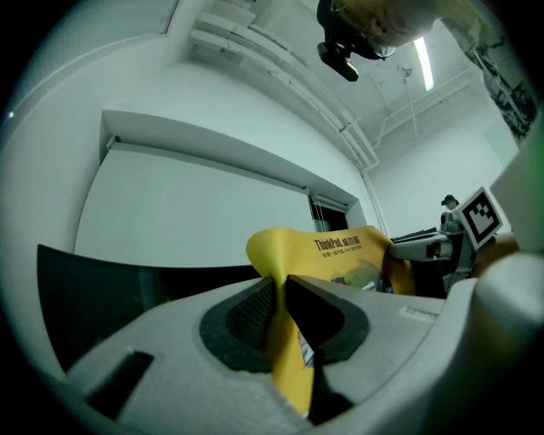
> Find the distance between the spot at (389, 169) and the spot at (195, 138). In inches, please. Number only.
123
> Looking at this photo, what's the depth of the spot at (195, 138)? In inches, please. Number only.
19
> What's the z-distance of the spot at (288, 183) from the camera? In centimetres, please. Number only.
91
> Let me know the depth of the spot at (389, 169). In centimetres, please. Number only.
198
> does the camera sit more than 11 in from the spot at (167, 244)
yep
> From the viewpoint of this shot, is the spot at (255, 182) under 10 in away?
nope
